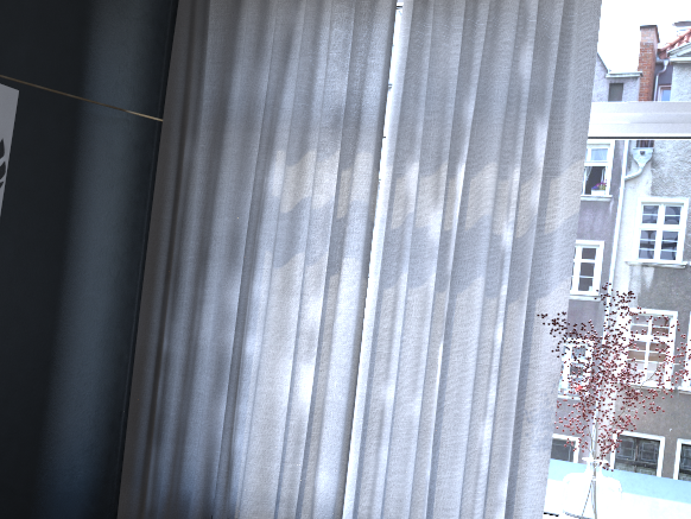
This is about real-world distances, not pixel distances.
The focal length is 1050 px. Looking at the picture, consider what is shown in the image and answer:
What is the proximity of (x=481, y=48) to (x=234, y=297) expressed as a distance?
120cm

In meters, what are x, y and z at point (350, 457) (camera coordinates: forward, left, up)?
(3.34, -0.02, -0.63)

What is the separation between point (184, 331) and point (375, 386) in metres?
0.83

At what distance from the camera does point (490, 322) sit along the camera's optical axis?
10.2 ft

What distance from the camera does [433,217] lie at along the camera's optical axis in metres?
3.28

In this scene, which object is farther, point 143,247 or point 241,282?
point 143,247

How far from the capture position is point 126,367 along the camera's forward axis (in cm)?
409

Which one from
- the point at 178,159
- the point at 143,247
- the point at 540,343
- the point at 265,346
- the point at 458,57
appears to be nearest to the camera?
the point at 540,343

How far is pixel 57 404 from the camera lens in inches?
150

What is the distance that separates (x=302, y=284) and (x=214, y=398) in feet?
1.72

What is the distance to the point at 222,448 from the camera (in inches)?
142

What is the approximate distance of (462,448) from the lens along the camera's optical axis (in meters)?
3.16

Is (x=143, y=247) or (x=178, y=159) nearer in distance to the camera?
(x=178, y=159)

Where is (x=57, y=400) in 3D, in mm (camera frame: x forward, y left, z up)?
(3797, 1042, -512)

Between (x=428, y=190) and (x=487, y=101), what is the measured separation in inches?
12.7

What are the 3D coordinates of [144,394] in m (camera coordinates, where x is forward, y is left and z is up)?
(3.83, 0.73, -0.49)

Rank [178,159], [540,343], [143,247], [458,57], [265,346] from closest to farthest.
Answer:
1. [540,343]
2. [458,57]
3. [265,346]
4. [178,159]
5. [143,247]

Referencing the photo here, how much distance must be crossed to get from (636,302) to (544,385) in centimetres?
51

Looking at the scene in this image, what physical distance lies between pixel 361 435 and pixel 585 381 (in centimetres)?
71

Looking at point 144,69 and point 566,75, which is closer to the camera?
point 566,75

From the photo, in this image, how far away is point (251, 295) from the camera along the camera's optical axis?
3661 millimetres

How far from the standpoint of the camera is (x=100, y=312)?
396cm

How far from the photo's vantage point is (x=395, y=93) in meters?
3.42
